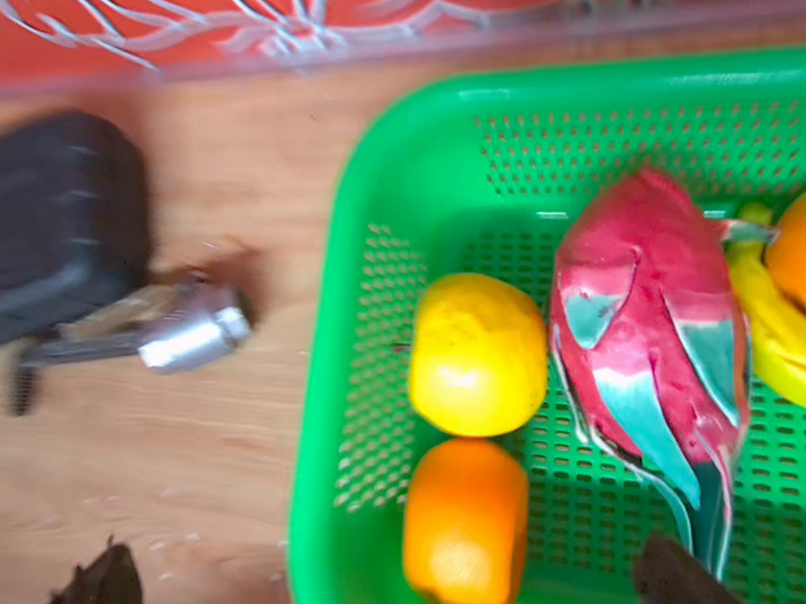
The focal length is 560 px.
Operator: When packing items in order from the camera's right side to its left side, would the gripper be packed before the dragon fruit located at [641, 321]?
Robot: no
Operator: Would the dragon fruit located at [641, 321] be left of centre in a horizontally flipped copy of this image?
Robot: yes
